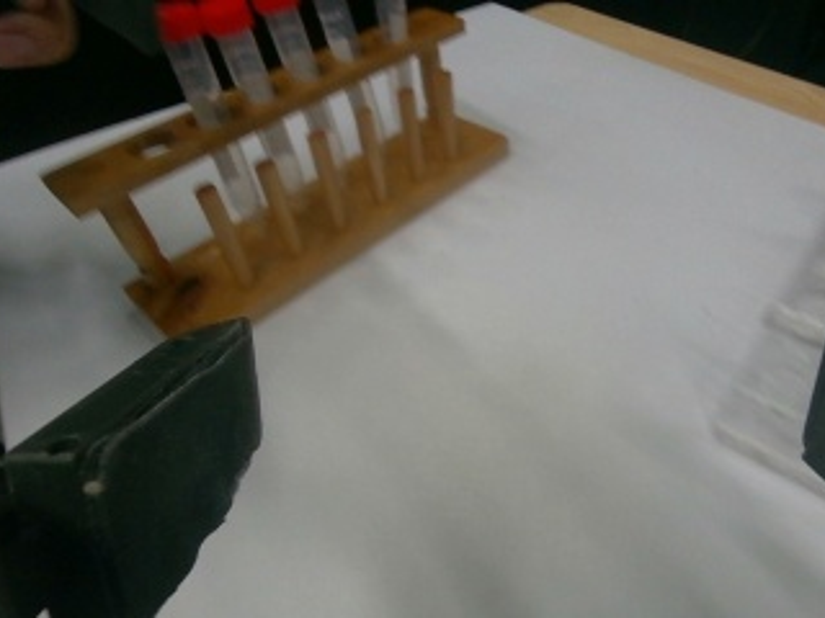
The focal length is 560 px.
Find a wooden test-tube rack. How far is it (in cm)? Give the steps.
Pixel: (266, 253)
Opposite edges: (255, 107), (330, 271)
Size in pixels = √((330 - 255)² + (271 - 107)²) = 180 px
Real size ≈ 8.9 cm
Distance = focal length × real size / size in pixels = 560 × 8.9 / 180 = 27.7 cm
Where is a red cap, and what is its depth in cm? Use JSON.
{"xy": [184, 32], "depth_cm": 24.0}
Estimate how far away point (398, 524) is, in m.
0.211
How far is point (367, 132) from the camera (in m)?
0.295
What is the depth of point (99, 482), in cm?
5.1
